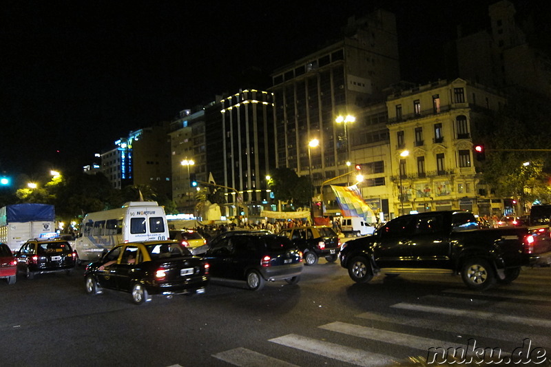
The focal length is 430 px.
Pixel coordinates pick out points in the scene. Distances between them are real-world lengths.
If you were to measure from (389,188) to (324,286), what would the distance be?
47.1m

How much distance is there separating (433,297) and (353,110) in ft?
182

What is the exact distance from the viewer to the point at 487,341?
607 cm

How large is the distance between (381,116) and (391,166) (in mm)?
7612

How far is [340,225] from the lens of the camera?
132ft

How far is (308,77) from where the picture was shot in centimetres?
6956

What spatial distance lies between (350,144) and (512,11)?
38.7 m

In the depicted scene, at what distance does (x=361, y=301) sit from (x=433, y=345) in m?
3.55

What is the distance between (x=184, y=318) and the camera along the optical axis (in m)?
8.54

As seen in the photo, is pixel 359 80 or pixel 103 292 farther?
pixel 359 80

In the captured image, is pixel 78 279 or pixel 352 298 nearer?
pixel 352 298

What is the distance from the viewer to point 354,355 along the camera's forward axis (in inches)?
225

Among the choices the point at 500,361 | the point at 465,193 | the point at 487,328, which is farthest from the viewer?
the point at 465,193

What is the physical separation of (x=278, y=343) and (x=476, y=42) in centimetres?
7580

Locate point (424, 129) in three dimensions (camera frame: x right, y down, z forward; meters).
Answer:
(18.81, -6.86, 54.12)

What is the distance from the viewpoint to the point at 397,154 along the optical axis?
56.0m

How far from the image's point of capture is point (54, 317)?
901 cm

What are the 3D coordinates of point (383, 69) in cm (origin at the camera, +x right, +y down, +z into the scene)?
(1781, -1877, 7044)

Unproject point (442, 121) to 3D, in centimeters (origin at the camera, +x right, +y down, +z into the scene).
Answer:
(2040, -757, 5241)

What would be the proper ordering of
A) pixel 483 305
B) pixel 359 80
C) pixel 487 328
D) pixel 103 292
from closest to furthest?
pixel 487 328 → pixel 483 305 → pixel 103 292 → pixel 359 80

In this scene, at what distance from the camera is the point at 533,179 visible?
42281 mm

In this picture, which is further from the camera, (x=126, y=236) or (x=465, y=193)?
(x=465, y=193)

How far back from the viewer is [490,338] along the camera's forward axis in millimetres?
6227
